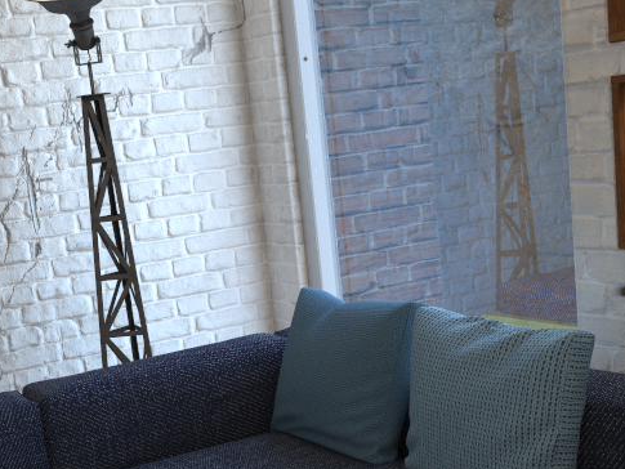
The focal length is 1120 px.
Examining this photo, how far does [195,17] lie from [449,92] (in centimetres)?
115

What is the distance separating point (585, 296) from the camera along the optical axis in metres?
2.65

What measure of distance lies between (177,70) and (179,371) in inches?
56.6

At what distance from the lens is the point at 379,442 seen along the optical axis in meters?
2.70

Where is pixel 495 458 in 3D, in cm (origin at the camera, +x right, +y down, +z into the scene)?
(38, 46, 231)

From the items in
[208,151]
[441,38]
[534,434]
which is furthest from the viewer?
[208,151]

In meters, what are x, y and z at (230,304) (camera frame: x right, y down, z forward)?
(-0.31, 0.27, 4.24)

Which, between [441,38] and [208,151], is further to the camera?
[208,151]

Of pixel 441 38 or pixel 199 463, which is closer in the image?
pixel 199 463

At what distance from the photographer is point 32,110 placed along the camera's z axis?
151 inches

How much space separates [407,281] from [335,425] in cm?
101

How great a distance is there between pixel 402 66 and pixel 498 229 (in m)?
0.63

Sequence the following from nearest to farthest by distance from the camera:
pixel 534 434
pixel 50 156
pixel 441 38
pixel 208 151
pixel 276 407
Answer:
pixel 534 434
pixel 276 407
pixel 441 38
pixel 50 156
pixel 208 151

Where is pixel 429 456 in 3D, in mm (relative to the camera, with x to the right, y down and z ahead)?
(263, 498, 2505)

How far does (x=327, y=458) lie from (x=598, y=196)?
893 mm

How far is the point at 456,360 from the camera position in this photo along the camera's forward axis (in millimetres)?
2459

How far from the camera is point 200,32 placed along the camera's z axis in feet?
13.6

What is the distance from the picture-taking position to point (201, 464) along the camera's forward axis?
111 inches

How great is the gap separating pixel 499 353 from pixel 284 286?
6.28 feet

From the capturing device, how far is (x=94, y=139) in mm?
3944

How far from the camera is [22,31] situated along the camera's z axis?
3.80 metres

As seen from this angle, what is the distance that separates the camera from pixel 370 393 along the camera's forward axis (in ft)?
8.95

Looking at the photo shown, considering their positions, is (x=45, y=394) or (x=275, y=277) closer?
(x=45, y=394)
